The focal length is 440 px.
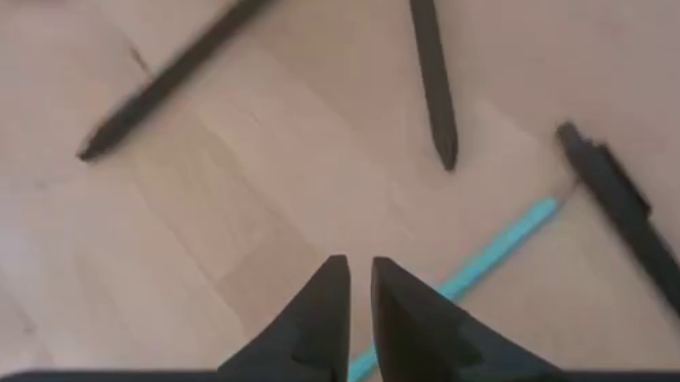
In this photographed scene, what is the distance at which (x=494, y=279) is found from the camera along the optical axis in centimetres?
17.1

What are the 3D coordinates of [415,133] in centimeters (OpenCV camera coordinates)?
(3.2, -2.4, 19.0)

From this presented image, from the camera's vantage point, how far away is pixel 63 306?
0.224 m

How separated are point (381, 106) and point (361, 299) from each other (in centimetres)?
8.3

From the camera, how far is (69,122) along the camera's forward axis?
244mm

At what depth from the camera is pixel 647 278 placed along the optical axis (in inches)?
6.21

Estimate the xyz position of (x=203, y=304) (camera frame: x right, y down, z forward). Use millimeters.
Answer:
(-63, 53, 202)

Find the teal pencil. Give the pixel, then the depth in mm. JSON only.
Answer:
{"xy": [479, 270], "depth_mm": 171}

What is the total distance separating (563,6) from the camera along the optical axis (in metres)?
0.183

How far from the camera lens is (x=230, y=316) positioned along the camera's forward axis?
0.197 m

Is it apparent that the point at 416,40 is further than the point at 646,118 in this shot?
Yes

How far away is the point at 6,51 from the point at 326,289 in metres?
0.298

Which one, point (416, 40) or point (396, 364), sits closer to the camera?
point (396, 364)

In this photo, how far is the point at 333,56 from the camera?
0.206 m

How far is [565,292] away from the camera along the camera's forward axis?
164 mm

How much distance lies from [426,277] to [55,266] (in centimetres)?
22.2

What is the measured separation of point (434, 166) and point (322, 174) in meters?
0.049

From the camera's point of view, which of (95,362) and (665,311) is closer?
(665,311)
